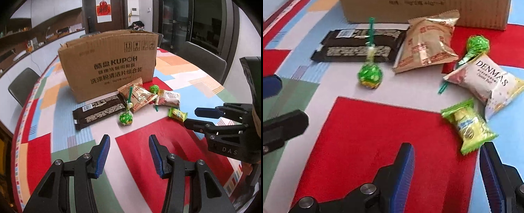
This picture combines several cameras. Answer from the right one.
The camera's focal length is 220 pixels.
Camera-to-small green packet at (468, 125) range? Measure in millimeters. 157
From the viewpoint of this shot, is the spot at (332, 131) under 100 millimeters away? No.
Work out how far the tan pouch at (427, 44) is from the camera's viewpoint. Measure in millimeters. 201
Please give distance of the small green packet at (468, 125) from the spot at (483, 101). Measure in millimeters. 27
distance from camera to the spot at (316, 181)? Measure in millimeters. 178
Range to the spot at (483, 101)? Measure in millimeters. 166
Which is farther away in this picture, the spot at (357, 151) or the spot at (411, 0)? spot at (411, 0)
